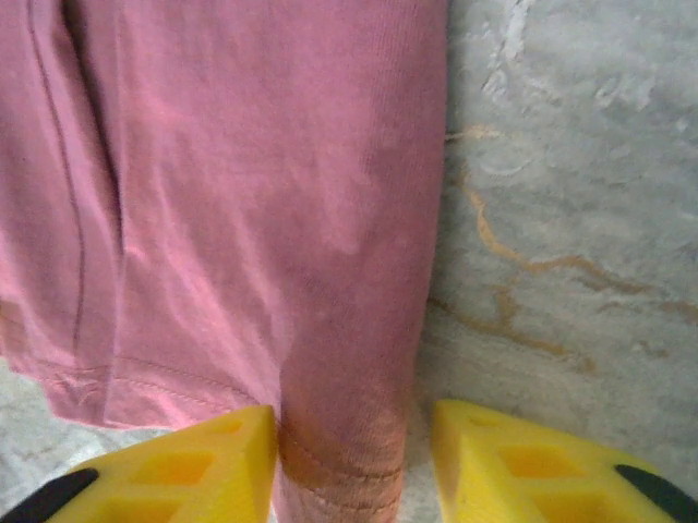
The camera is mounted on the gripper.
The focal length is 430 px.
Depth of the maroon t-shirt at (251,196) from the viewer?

3.9 inches

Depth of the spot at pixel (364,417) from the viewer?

3.3 inches

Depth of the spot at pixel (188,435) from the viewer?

3.0 inches

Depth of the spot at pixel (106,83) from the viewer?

4.8 inches

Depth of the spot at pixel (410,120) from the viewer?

3.0 inches

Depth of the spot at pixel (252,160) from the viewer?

3.9 inches

